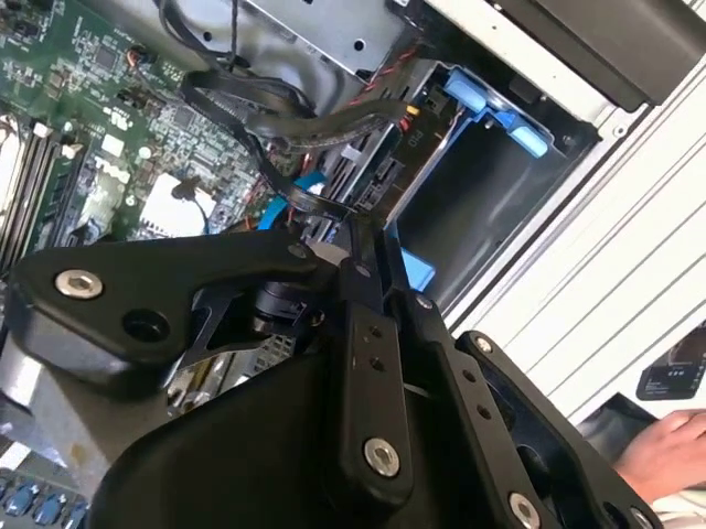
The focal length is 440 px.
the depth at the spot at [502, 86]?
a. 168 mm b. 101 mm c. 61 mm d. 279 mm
a

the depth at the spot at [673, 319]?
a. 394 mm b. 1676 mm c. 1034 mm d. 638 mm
a

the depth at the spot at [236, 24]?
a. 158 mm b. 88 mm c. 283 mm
c

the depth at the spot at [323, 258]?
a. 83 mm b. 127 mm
b

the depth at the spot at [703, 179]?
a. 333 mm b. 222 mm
a

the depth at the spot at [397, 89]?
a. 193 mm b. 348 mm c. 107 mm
a

